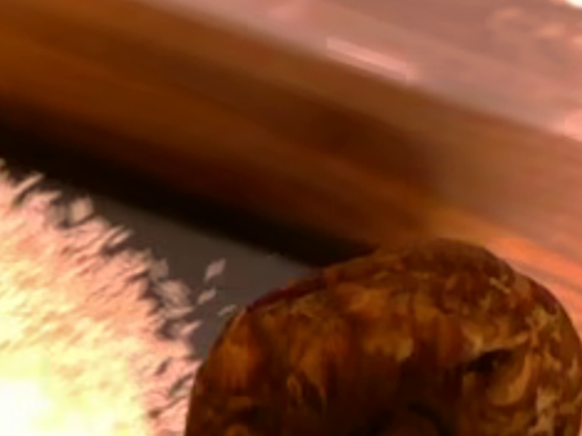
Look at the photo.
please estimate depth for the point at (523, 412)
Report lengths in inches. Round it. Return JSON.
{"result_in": 3}

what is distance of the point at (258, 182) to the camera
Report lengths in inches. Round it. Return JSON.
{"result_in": 10}

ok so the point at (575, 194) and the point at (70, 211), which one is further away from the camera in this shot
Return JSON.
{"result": "point at (70, 211)"}

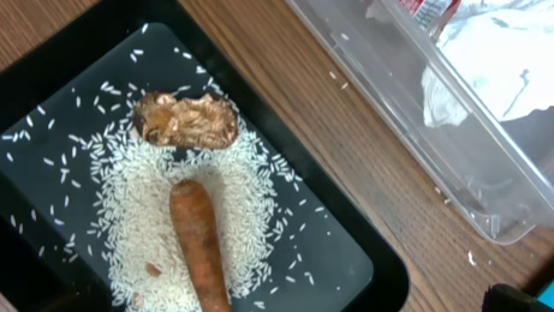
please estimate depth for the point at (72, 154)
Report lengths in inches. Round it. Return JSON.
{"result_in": 11}

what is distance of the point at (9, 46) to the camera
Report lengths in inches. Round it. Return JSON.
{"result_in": 11}

